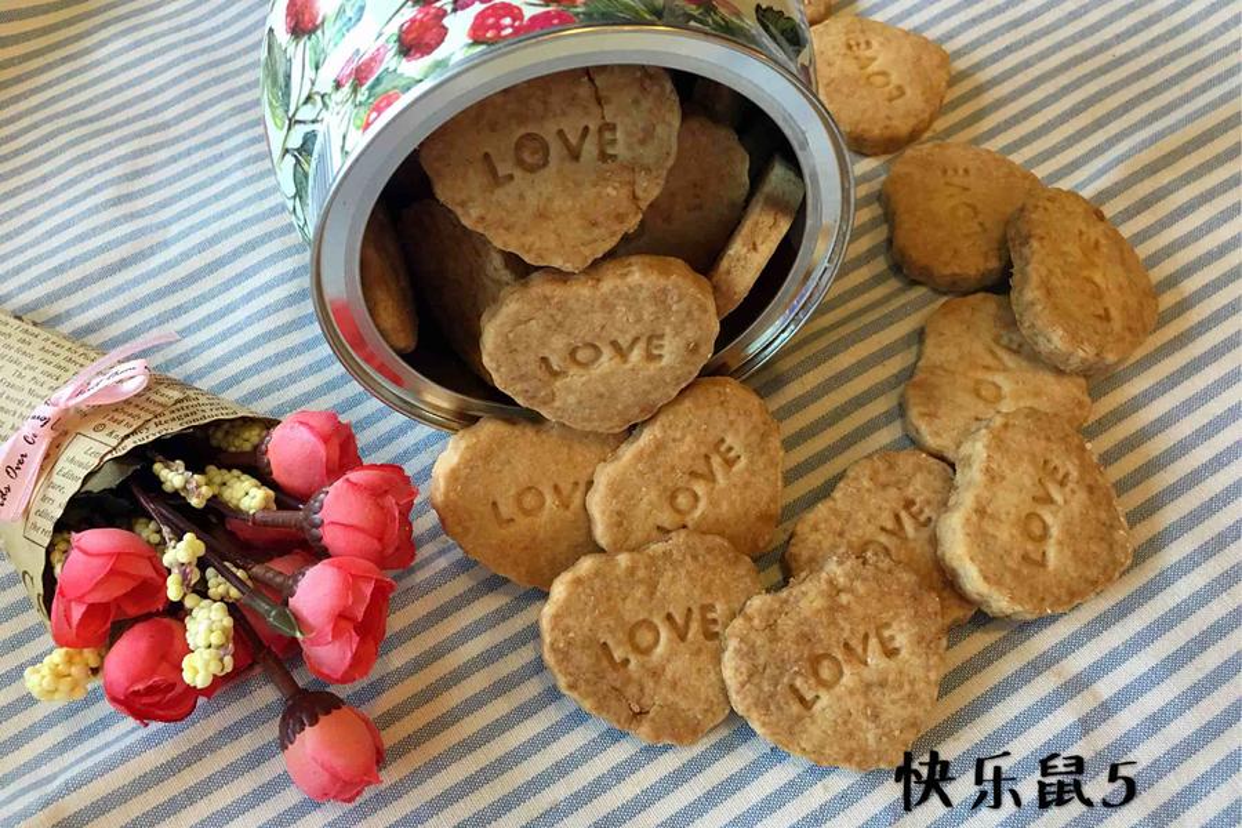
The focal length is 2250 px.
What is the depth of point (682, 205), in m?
0.53
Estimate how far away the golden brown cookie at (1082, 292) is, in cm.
55.0
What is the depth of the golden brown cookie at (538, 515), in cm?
52.7
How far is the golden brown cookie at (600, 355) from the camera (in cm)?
50.8
